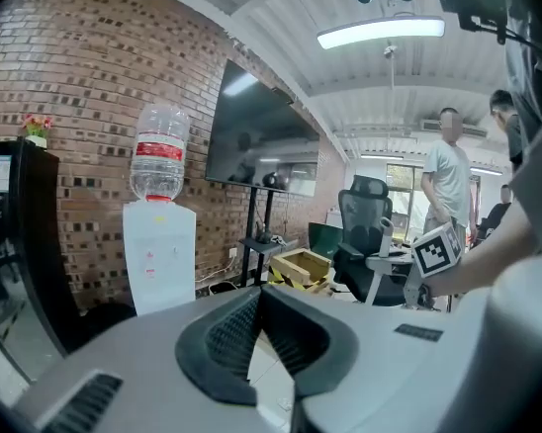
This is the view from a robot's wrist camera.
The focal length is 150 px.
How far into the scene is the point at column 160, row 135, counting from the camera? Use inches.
19.2 in

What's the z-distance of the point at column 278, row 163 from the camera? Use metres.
1.117 m

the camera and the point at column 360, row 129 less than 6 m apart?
Yep

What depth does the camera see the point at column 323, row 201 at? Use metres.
3.553 m

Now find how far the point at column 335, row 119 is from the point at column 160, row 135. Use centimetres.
394.8 cm

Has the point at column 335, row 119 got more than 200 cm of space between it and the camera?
Yep

